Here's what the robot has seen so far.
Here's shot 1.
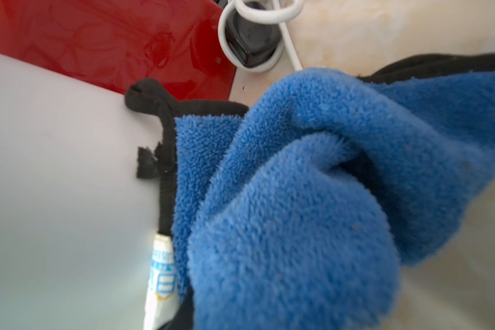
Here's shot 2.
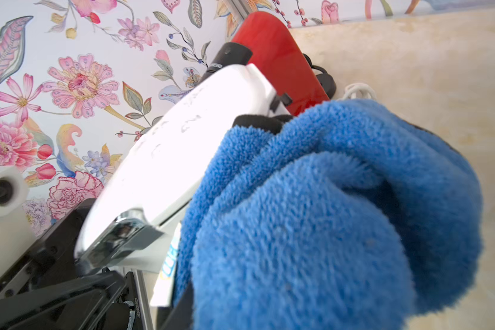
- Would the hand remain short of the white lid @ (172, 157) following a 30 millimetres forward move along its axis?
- yes
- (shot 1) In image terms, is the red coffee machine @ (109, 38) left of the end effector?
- yes
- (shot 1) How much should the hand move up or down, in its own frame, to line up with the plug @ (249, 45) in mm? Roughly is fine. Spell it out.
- up: ninety millimetres
